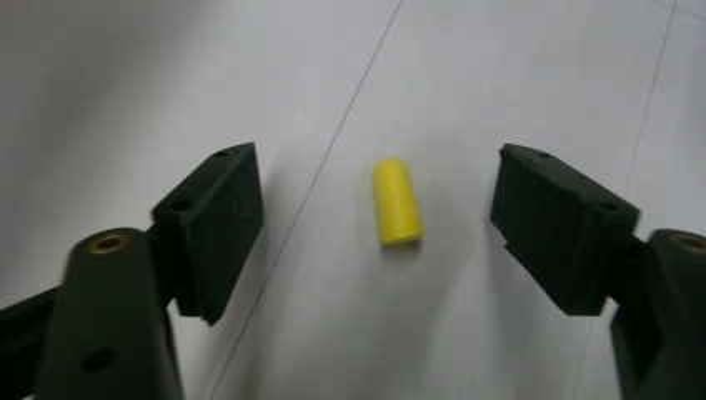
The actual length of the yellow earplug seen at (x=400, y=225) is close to 25 mm.
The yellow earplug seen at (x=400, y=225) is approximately 10 mm in width.
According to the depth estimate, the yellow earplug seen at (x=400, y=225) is 98 mm from the camera.
